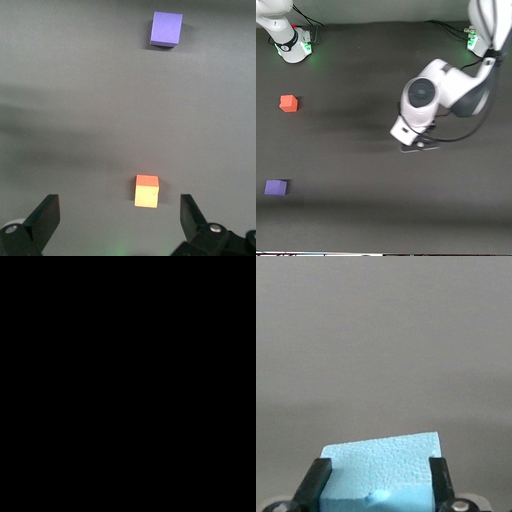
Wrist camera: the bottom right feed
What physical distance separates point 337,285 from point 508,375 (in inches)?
7.42

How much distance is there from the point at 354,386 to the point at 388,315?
0.08 m

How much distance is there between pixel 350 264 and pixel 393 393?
13.2 centimetres

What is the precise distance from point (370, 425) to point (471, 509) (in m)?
0.27

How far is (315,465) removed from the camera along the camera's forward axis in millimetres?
156

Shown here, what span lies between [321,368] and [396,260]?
129mm

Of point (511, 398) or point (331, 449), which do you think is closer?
point (331, 449)

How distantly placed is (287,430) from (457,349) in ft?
0.63

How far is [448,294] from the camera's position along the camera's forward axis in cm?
34.2

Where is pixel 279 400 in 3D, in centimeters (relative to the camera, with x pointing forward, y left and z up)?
(38.2, 10.6, -1.6)

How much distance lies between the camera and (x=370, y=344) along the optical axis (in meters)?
0.36

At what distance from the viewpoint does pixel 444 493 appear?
0.13 meters

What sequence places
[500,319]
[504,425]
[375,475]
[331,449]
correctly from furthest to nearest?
[504,425]
[500,319]
[331,449]
[375,475]

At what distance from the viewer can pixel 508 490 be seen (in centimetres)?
38.7

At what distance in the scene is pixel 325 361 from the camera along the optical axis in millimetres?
368

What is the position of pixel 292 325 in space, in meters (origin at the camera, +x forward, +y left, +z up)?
(0.362, 0.089, 0.058)

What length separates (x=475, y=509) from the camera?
0.385ft

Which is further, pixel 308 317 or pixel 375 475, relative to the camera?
pixel 308 317

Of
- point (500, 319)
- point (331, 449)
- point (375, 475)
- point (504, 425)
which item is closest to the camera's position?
point (375, 475)

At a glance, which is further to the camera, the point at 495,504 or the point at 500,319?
the point at 495,504

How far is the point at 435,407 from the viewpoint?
14.59 inches

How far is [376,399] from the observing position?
1.226 ft

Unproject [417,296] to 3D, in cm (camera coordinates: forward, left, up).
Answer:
(34.4, -3.2, 8.4)
